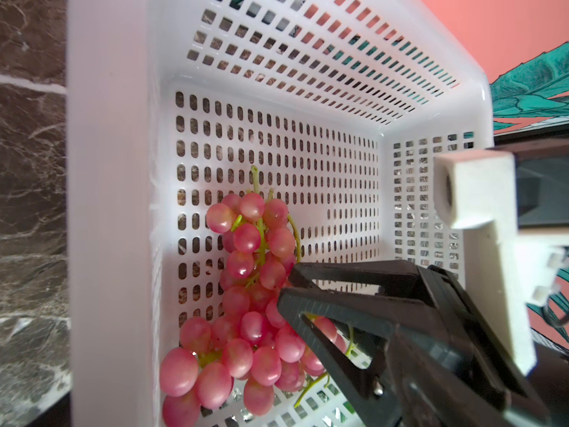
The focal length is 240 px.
What's the left/right, up/down, in/out move that gets the jaws onto the white basket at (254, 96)? (in meters)
For the jaws to reach the white basket, they need to travel 0.01 meters to the left, 0.07 meters up and 0.16 meters forward.

